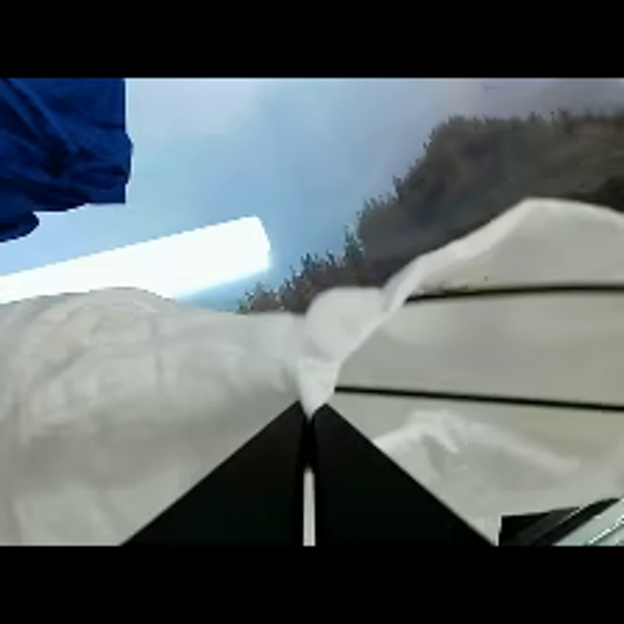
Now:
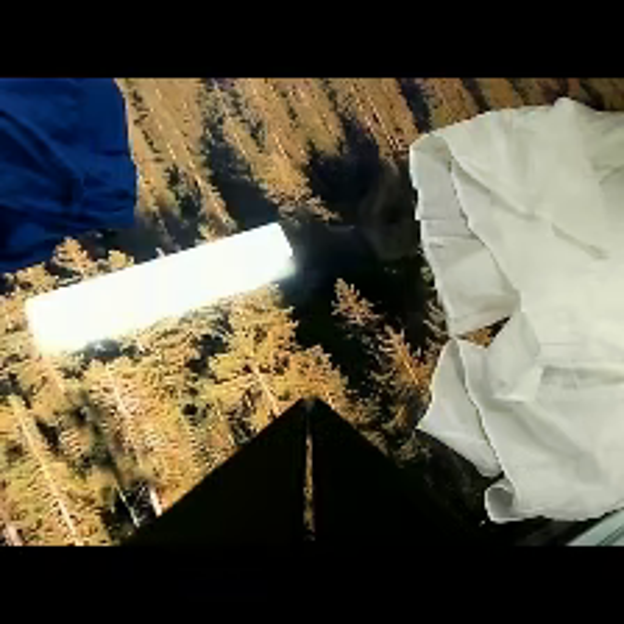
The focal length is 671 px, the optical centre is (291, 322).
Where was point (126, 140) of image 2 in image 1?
[123, 115]
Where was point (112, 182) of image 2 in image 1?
[105, 156]
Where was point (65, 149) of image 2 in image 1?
[59, 117]
